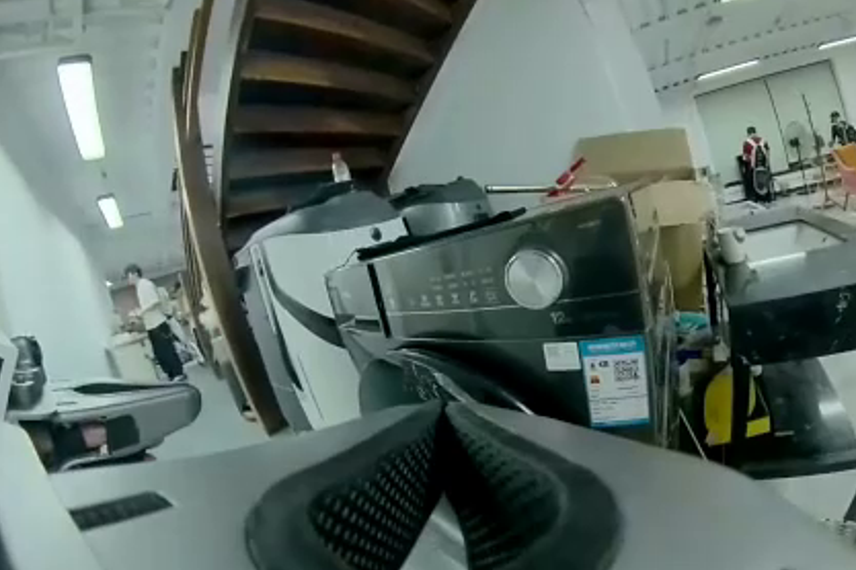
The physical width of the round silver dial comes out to 7.0 centimetres.
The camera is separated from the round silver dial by 33.9 centimetres.
